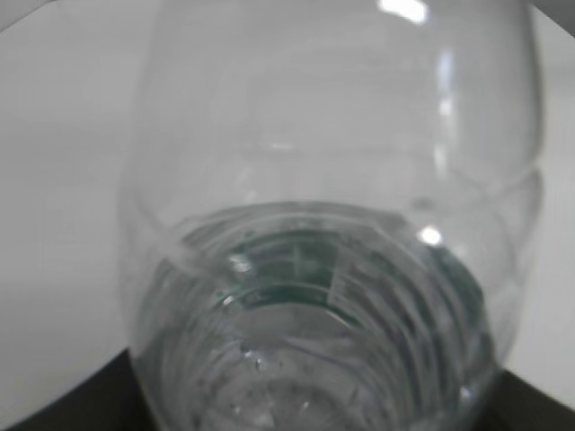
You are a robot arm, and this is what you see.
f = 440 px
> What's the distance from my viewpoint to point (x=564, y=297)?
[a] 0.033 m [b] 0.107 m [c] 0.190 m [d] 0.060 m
c
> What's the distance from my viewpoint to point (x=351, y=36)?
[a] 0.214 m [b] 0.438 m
b
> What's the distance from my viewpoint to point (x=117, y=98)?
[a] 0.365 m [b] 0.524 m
a
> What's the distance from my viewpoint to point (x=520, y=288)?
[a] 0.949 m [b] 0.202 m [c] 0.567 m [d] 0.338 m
b
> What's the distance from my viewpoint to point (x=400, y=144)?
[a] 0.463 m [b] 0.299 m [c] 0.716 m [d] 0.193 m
b
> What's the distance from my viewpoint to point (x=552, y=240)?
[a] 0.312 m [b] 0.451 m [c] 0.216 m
c
